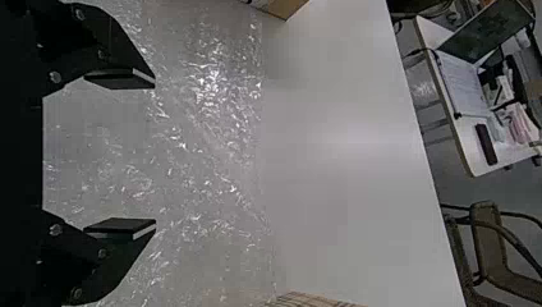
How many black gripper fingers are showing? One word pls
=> Two
what is distance of the bubble wrap at (211, 134) to the camera
Reply in plain English.
=> It's roughly 28 cm from the lens.
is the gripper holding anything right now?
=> No, there's nothing between the fingers.
Depth reading at the point at (514, 76)? Reply in plain English.
=> Somewhere near 111 cm.
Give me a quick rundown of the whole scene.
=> A black gripper reaches in from the left over a pale work surface, part of it covered in shiny clear plastic wrap. The rest of the surface is bare white, with a bit of brown cardboard at the top edge. Off to the right there's a cluttered desk with a dark screen and a chair on a grey floor.
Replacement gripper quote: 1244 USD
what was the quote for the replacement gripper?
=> 1244 USD
